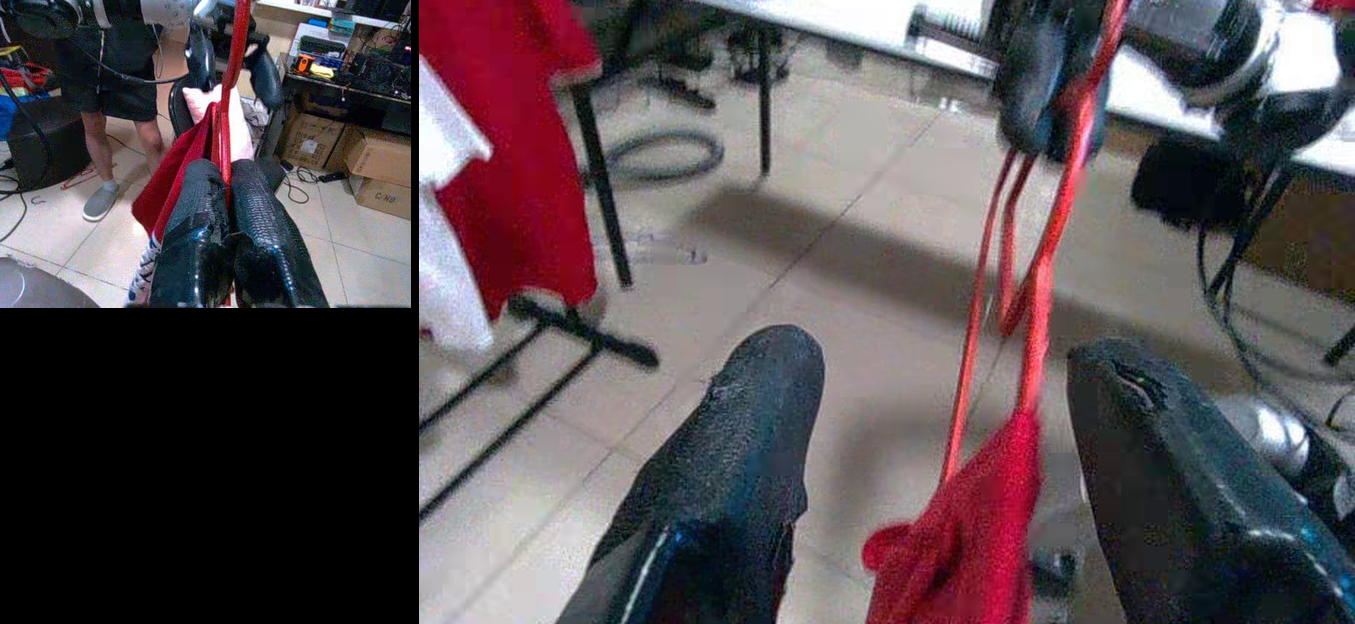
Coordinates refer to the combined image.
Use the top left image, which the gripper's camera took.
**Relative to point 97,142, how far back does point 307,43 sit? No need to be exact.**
418 mm.

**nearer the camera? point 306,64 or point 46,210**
Point 46,210.

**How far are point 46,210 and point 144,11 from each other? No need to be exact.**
1050 mm.

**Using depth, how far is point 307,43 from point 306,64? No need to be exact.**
284 mm.

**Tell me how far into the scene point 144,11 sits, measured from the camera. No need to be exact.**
290 mm.

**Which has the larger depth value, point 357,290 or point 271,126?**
Point 271,126.

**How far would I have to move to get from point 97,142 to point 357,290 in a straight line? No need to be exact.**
1185 mm.

